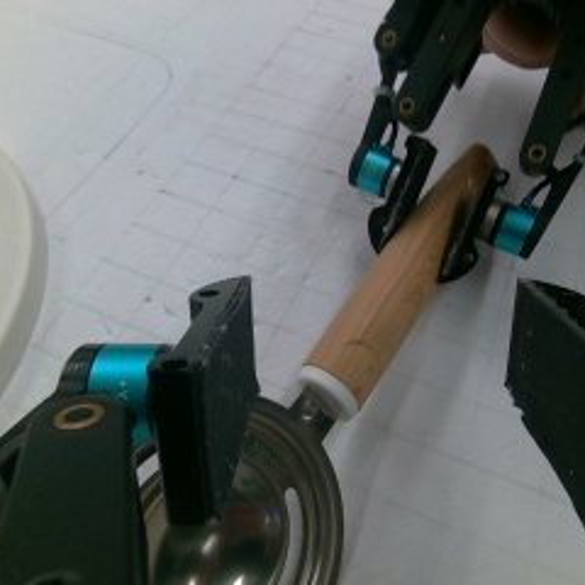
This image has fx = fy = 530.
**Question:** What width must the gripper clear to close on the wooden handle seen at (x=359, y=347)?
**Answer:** 21 millimetres

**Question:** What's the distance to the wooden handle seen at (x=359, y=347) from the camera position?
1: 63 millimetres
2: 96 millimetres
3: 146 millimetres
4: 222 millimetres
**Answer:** 3

